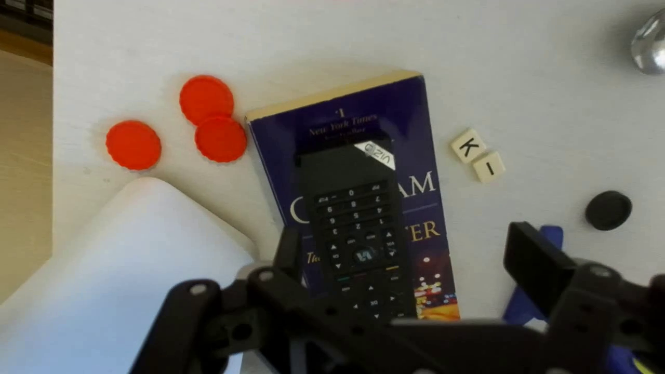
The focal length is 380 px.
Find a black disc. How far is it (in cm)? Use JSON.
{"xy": [609, 210], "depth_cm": 29.2}
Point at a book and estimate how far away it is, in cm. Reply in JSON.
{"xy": [426, 216], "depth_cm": 25.6}
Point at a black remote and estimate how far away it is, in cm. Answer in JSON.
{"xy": [357, 223], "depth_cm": 22.4}
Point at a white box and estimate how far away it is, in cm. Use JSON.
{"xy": [171, 265], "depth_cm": 19.1}
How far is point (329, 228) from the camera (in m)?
0.224
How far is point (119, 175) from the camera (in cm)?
25.8
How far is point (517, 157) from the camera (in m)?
0.273
